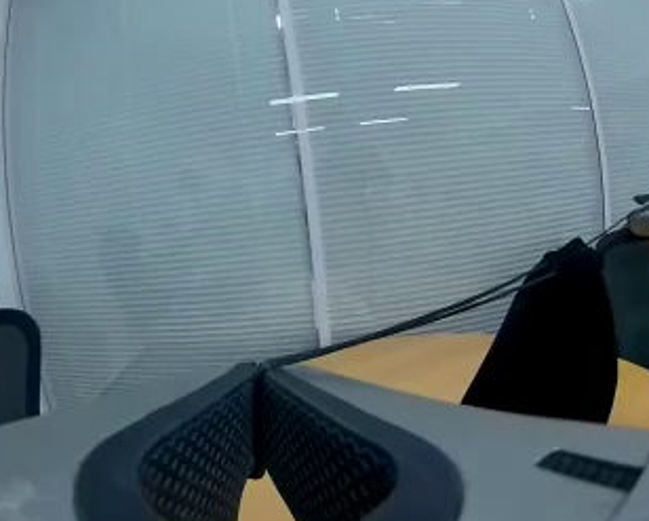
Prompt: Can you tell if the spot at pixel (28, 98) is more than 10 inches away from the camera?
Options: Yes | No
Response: Yes

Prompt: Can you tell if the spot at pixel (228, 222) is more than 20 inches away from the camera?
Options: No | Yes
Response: Yes

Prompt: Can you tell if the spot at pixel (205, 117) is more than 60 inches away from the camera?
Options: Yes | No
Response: No

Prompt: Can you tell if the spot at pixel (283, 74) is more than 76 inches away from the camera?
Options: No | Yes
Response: No

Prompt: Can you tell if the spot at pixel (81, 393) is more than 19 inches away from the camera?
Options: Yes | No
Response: Yes

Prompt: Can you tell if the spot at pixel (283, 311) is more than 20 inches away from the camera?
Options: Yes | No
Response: Yes

